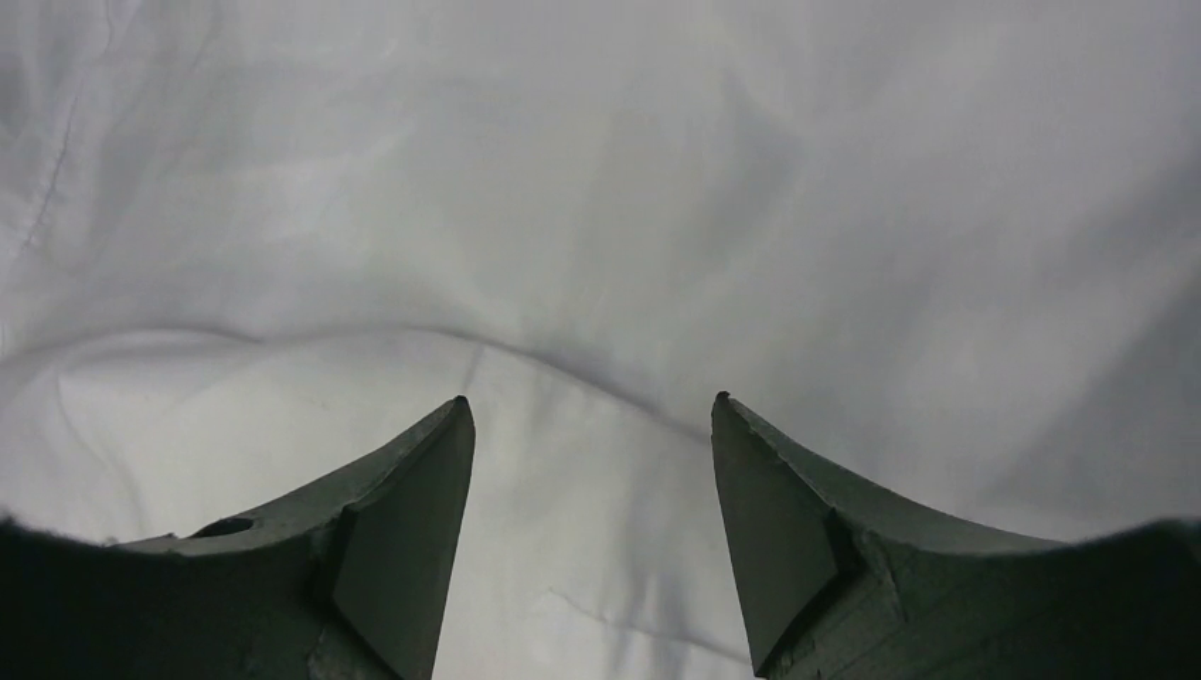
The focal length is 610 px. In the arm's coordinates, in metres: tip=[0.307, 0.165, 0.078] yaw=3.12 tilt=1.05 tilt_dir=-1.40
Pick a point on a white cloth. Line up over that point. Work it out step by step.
White cloth: at (368, 206)
Spot straight below the gripper: (653, 414)
Gap right in the picture ≈ -0.122 m
Gap up in the picture ≈ 0.088 m
Picture right, in the arm's axes = (cos(yaw), sin(yaw)) = (cos(3.12), sin(3.12)) = (-1.000, 0.022)
Picture up, in the arm's axes = (-sin(yaw), cos(yaw)) = (-0.022, -1.000)
Move = gap right · picture right + gap up · picture up = -0.122 · (-1.000, 0.022) + 0.088 · (-0.022, -1.000) = (0.120, -0.091) m
New position = tip + move = (0.307, 0.165) + (0.120, -0.091) = (0.427, 0.074) m
Length of the move = √(0.120² + (-0.091)²) = 0.151 m
Already lined up (within 0.02 m)? 0.151 ≥ 0.02, so no
